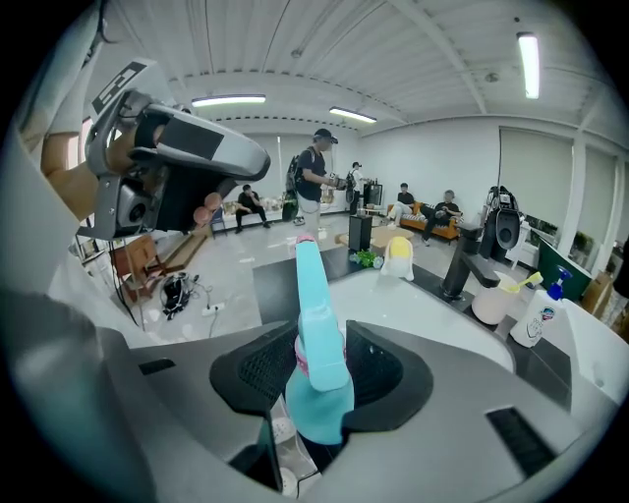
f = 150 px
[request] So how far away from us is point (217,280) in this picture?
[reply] Around 1.6 metres
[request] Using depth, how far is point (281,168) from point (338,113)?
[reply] Around 2.0 metres
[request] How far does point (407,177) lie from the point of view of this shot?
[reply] Around 3.1 metres
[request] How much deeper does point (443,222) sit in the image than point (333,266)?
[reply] Around 1.7 metres
